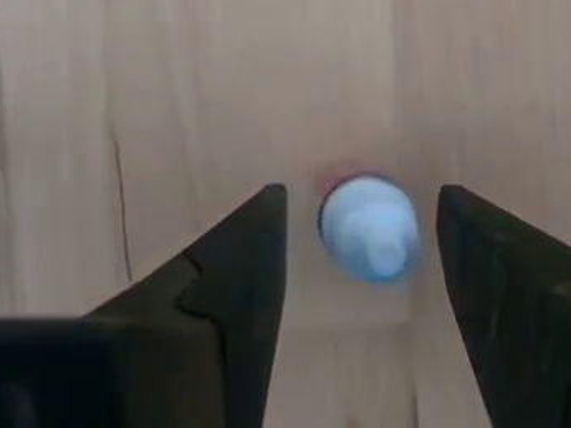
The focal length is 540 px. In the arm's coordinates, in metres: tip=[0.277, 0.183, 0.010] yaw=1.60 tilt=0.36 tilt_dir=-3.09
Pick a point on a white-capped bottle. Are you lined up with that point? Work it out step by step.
White-capped bottle: pixel (364, 228)
Spot straight below the gripper: (362, 226)
Error right in the image ≈ 0.000 m
Error up in the image ≈ 0.001 m
Image right, in the arm's axes = (cos(yaw), sin(yaw)) = (cos(1.60), sin(1.60)) = (-0.029, 1.000)
Image up, in the arm's axes = (-sin(yaw), cos(yaw)) = (-1.000, -0.029)
Move = error right * image right + error up * image up = 0.000 * (-0.029, 1.000) + 0.001 * (-1.000, -0.029) = (-0.001, 0.000) m
Goal = tip + move = (0.277, 0.183) + (-0.001, 0.000) = (0.276, 0.183) m
Distance to move = sqrt((-0.001)^2 + 0.000^2) = 0.001 m
Lined up (within 0.02 m)? 0.001 < 0.02, so yes
